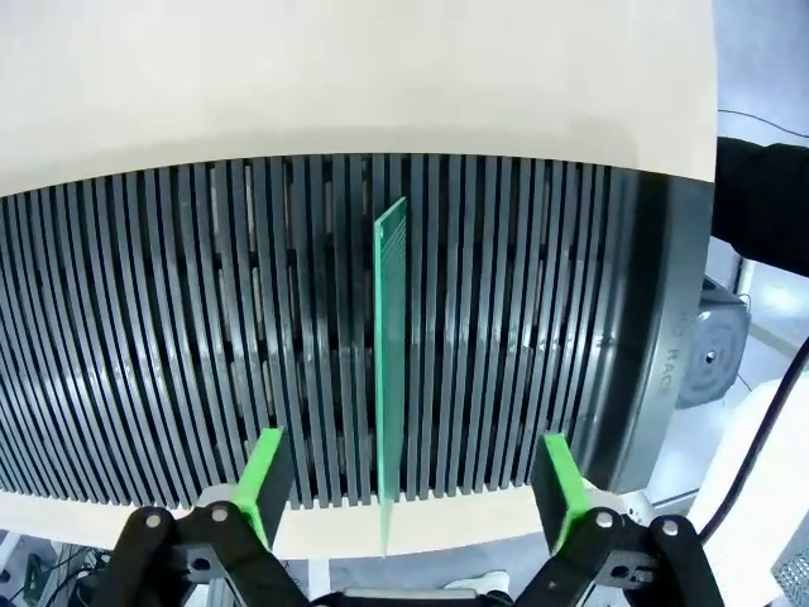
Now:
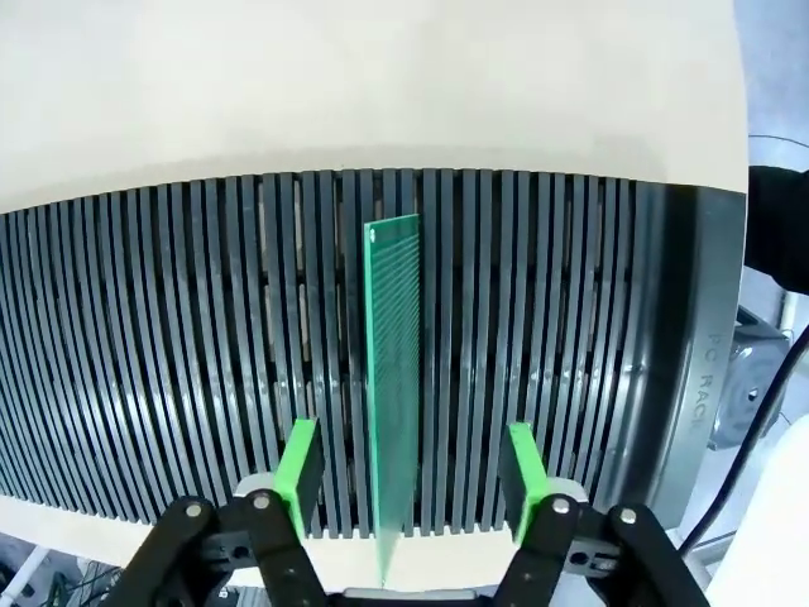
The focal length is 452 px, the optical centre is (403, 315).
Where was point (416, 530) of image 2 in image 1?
[402, 496]
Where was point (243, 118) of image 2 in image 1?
[229, 99]
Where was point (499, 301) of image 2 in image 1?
[481, 279]
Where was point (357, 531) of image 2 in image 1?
[346, 500]
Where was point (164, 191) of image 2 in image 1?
[152, 176]
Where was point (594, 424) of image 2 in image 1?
[567, 393]
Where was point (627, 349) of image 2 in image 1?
[598, 322]
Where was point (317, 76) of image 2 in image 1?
[305, 58]
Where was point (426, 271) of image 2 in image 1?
[413, 251]
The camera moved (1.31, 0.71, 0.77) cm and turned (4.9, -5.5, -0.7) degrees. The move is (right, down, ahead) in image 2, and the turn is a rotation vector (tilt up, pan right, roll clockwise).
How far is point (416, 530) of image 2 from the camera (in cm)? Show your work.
In image 1: (402, 496)
Lens distortion: too large to triangulate
Estimated depth ≈ 22.0 cm
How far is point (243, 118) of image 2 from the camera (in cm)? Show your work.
In image 1: (229, 99)
Lens distortion: too large to triangulate
Estimated depth ≈ 18.0 cm
